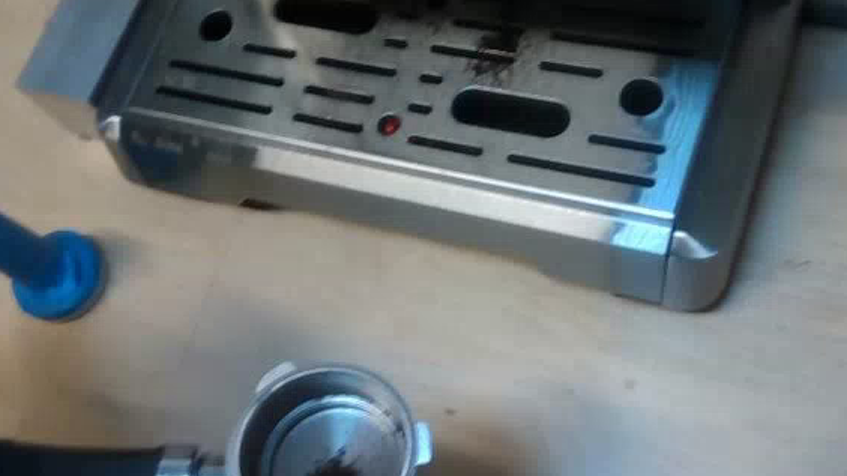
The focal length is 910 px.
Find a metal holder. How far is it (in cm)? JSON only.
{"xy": [328, 461], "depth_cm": 31.5}
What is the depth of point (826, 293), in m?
0.415
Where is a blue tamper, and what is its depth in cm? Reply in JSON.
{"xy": [53, 274], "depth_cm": 48.2}
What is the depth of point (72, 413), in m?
0.482
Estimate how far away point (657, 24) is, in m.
0.413
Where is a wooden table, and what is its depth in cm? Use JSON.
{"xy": [708, 446], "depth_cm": 40.5}
